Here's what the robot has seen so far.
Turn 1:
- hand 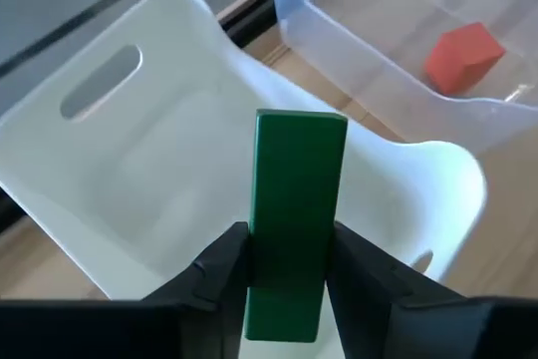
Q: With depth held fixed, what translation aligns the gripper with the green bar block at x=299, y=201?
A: Approximately 0.1 centimetres to the right and 1.9 centimetres up.
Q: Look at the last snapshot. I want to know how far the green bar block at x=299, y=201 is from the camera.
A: Estimated at 9.1 centimetres.
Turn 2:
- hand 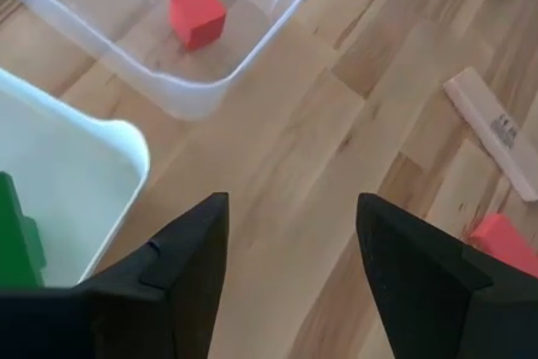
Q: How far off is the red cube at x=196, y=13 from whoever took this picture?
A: That's 27.4 centimetres.
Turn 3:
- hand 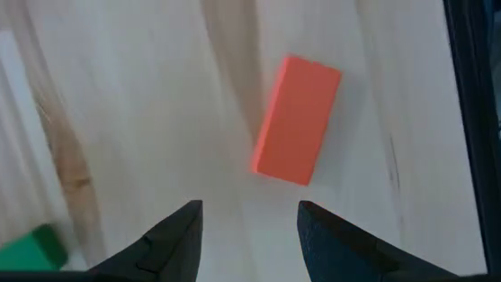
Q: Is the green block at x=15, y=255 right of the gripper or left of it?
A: I'd say left.
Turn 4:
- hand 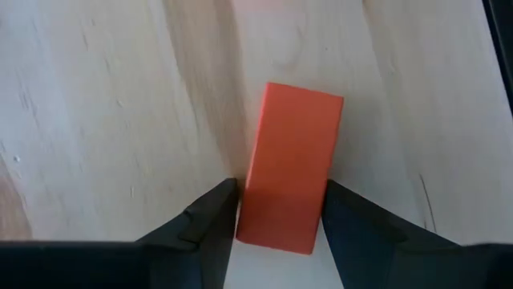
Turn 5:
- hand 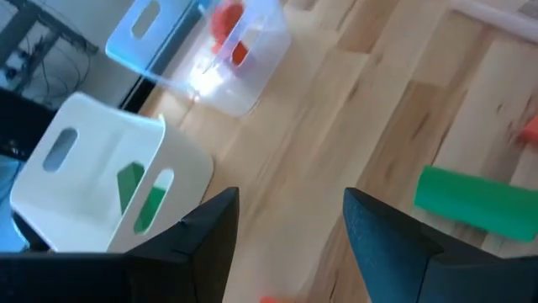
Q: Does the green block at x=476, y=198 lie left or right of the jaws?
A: Right for the green block at x=476, y=198.
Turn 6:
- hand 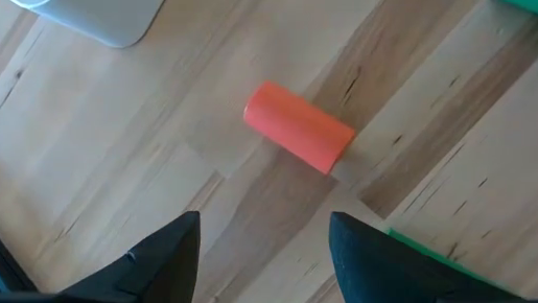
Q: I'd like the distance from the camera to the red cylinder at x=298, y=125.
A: Somewhere near 19.2 centimetres.
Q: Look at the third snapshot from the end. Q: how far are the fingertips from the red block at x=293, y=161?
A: About 2.3 centimetres straight-line.
